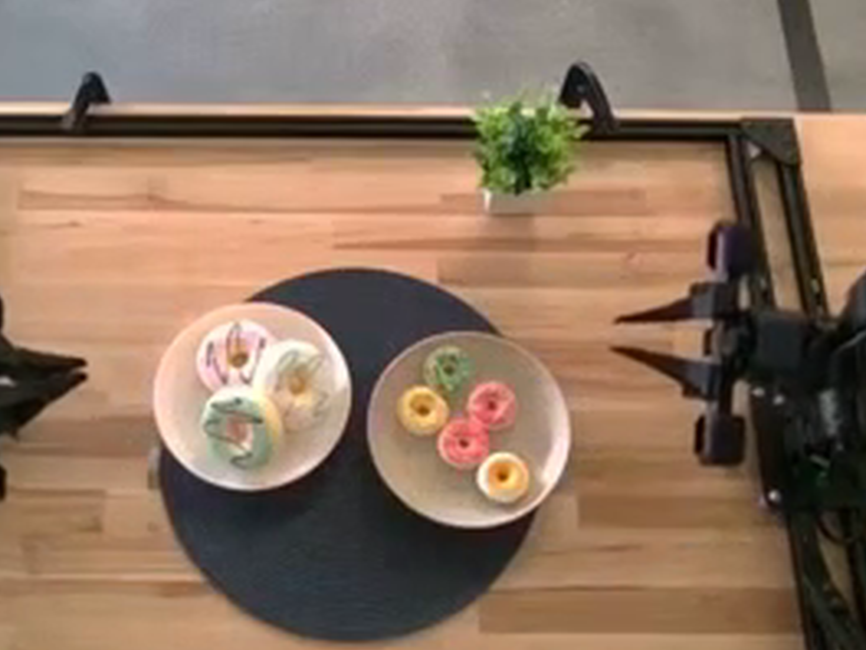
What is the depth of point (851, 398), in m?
0.91
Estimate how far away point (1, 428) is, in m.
0.82
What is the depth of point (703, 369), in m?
0.79
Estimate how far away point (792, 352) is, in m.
0.74
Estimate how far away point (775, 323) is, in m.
0.74
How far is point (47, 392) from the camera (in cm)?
83.2
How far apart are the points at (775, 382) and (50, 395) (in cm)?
55.0
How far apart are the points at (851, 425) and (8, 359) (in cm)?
71.5
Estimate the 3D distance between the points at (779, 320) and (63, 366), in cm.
54.4
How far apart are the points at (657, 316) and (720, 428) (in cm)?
9.6
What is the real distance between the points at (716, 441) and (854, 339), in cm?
12.2
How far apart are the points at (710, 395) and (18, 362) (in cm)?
54.4
